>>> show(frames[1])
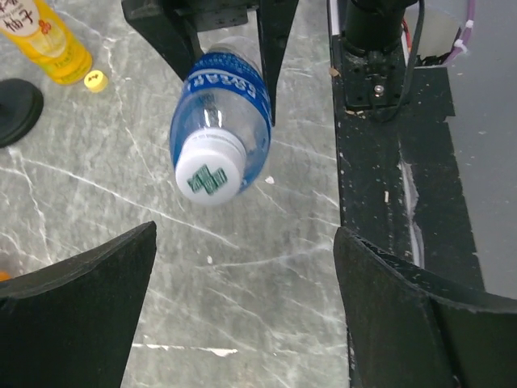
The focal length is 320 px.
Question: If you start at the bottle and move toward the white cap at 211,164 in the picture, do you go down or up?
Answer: down

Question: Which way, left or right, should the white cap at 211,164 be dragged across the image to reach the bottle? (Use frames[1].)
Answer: left

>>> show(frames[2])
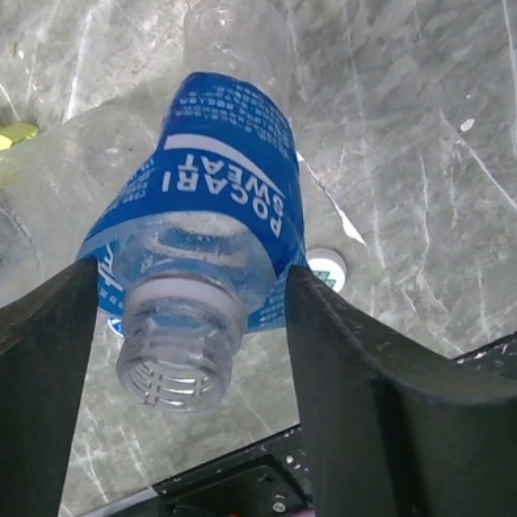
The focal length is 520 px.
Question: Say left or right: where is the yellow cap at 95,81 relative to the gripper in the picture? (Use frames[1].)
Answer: left

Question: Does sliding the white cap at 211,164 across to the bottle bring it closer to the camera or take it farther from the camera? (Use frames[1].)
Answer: farther

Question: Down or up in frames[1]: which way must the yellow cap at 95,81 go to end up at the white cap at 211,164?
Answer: down

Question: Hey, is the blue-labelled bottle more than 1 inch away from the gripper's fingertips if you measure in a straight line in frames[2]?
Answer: nope

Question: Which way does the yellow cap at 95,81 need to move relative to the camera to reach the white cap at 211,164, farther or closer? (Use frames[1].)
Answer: closer

